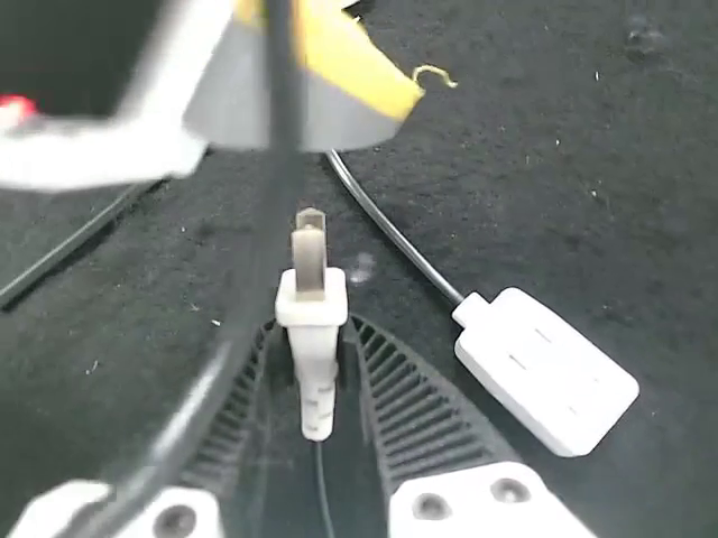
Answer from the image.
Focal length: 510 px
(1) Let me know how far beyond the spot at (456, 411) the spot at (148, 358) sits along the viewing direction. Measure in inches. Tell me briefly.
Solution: By about 3.2 inches.
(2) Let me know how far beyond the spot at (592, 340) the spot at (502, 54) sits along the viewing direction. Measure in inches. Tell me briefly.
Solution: By about 2.0 inches.
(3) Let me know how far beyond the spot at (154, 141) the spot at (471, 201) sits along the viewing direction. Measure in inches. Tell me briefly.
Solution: By about 5.2 inches.
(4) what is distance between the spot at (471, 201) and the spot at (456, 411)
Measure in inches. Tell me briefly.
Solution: Roughly 4.8 inches in a straight line.
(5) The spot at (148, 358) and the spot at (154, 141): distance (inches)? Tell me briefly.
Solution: Looks like 4.9 inches.
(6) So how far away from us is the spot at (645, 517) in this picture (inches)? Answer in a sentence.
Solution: I'd say 6.2 inches.
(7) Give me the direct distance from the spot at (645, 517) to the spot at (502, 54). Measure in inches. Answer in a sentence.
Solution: I get 7.4 inches.
